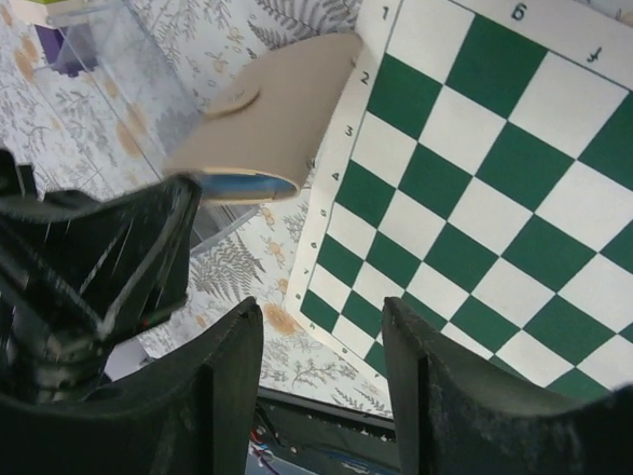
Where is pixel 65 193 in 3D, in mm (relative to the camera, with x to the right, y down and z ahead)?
(-149, -26, 278)

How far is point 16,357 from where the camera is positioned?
0.262 metres

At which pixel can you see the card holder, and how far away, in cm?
(273,110), 23.0 cm

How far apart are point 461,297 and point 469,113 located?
4.91 inches

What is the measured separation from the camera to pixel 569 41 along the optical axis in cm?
19.5

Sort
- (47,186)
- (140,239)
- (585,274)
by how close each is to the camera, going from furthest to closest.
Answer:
(47,186), (585,274), (140,239)

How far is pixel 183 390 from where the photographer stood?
7.4 centimetres

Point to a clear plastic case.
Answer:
[122, 78]

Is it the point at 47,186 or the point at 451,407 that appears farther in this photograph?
the point at 47,186

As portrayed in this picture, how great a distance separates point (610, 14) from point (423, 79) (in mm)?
87

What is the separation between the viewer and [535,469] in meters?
0.048

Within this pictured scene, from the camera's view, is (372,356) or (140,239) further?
(372,356)

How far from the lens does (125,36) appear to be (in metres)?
0.388

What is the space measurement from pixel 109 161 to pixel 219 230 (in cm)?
23.9

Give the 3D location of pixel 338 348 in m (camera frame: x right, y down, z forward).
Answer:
(0.020, 0.104, 0.435)

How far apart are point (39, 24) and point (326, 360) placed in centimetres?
39.7

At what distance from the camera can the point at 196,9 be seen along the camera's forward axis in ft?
1.059

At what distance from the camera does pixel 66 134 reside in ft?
1.865

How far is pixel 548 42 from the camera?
0.200 meters
